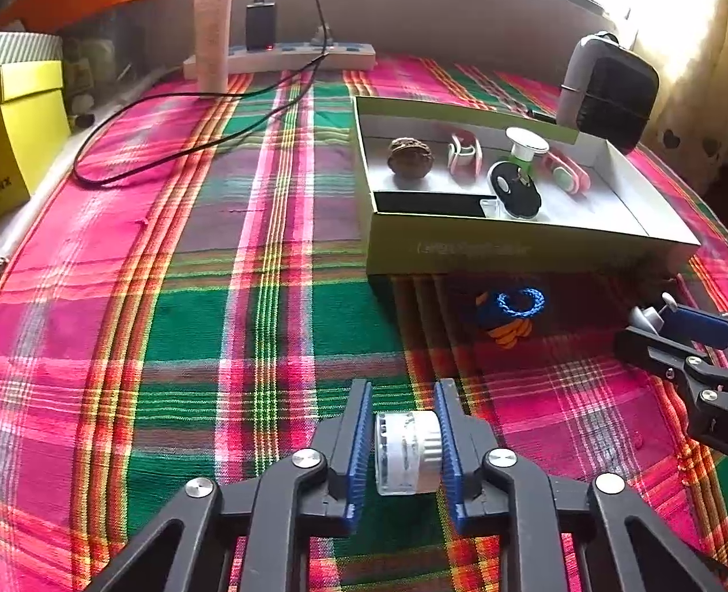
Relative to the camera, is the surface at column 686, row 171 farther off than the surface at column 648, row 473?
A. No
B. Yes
B

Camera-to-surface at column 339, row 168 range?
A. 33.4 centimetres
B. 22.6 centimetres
B

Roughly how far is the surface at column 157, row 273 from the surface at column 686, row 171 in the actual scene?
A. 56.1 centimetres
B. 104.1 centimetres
B

